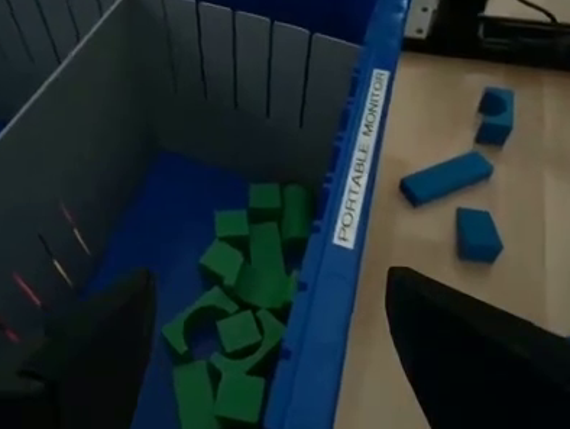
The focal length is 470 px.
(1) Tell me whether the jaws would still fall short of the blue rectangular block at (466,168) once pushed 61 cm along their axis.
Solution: No
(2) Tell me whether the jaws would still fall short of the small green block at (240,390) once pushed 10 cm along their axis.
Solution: Yes
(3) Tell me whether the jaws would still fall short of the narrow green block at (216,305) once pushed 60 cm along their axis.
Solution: No
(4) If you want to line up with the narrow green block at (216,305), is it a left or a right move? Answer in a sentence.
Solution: Measured against the claw, the narrow green block at (216,305) lies left.
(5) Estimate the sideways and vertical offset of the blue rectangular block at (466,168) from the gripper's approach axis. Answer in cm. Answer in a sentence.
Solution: The in-plane displacement from the gripper axis to the blue rectangular block at (466,168) amounts to 22.2 cm right and 6.8 cm down.
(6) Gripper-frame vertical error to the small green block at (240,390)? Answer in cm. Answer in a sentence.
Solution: The gripper's vertical error to the small green block at (240,390), expressed in its own frame, is 16.7 cm down.
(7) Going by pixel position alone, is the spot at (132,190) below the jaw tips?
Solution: No.
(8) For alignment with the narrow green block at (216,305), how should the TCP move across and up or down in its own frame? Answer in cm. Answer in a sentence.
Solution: To line the gripper up with the narrow green block at (216,305) in its own frame, it should move 2.6 cm left and 15.4 cm down.
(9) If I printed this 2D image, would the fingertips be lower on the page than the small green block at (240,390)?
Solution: No.
